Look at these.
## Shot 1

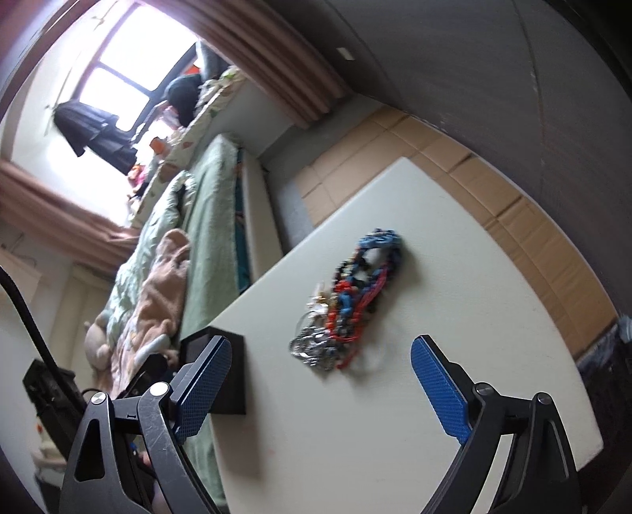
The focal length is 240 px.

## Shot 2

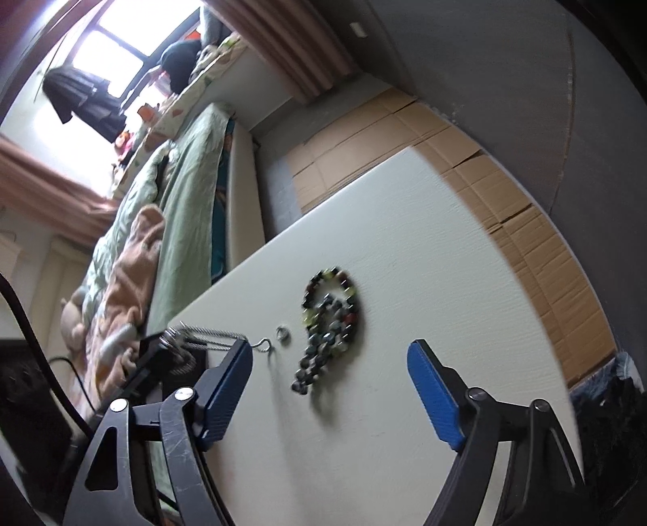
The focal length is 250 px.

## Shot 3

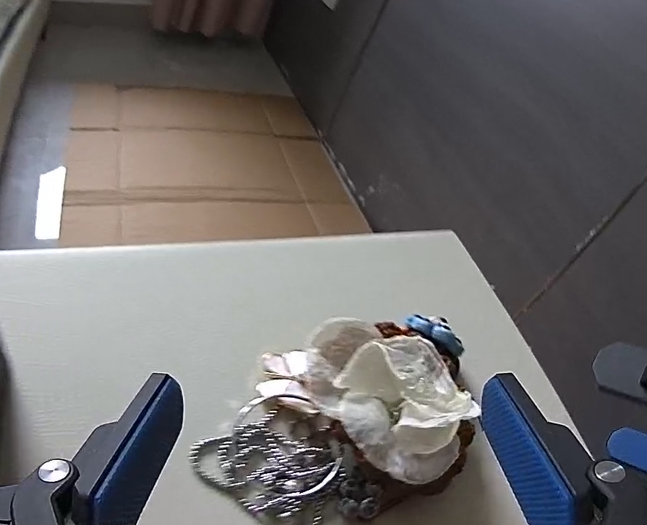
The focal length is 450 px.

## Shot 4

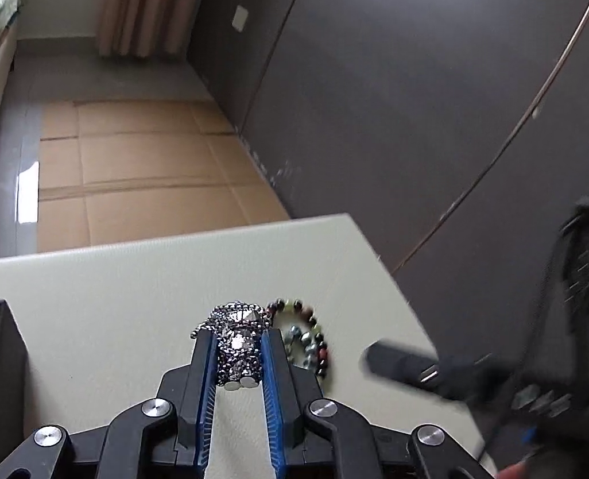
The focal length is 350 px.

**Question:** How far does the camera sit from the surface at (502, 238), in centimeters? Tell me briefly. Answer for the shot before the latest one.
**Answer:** About 72.2 cm from the camera.

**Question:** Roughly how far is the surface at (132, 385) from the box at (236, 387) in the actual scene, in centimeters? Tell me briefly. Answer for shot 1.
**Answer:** I get 17.1 cm.

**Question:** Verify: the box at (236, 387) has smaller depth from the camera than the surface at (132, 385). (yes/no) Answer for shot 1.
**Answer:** No

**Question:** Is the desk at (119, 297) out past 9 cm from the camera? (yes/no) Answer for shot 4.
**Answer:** Yes

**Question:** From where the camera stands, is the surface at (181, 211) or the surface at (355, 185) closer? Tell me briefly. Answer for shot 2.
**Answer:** That would be the surface at (355, 185).

